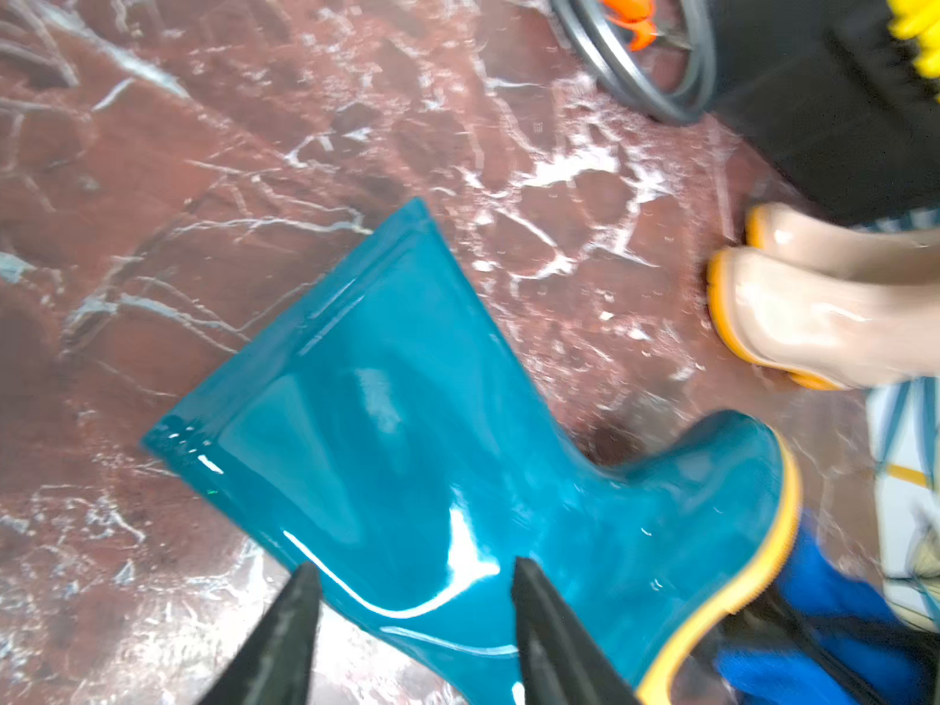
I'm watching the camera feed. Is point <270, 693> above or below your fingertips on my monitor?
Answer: Point <270, 693> appears below the fingertips in the image.
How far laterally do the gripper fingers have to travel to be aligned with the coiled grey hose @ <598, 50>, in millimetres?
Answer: About 148 mm right, I think.
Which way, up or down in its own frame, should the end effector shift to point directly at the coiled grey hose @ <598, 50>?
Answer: Go up.
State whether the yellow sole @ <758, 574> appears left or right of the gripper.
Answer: Hmm, right.
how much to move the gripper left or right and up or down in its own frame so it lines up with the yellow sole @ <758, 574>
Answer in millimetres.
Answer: Go 185 mm right and 107 mm down.
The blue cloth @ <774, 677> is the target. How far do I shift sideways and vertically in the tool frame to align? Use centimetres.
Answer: It's 21.9 cm right and 18.5 cm down.
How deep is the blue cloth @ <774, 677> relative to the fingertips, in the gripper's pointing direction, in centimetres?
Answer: It's 6.7 cm.
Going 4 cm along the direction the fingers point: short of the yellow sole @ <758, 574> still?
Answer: Yep
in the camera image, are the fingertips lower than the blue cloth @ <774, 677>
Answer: Nope.
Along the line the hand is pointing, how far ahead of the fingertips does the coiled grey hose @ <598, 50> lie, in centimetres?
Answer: Still 32.0 cm.
